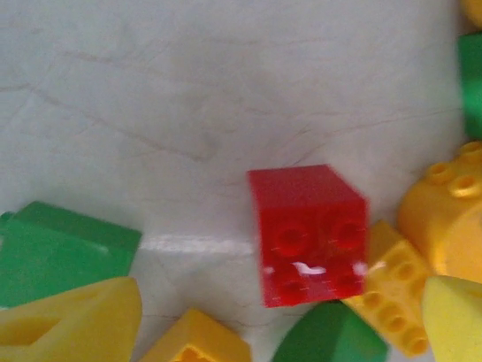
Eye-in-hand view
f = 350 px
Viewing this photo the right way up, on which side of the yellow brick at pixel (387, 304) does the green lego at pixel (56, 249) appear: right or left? Left.
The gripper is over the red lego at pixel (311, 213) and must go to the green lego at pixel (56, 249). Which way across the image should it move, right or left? Left.
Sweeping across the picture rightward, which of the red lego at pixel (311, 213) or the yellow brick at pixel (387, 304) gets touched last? The yellow brick.
